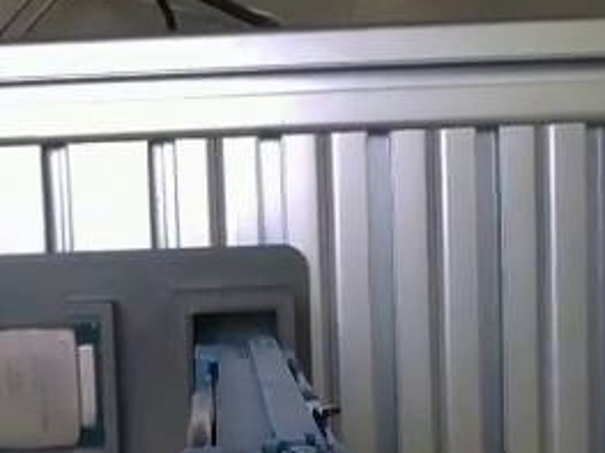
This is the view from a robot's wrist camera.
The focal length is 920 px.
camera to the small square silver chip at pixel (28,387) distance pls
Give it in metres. approx. 0.312 metres
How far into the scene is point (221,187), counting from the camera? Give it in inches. approx. 13.6 inches
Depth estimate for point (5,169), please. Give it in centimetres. approx. 33.5 centimetres
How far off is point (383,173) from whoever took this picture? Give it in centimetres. approx. 35.6 centimetres
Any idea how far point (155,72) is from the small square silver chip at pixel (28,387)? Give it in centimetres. approx. 12.6 centimetres
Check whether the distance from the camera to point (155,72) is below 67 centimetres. yep
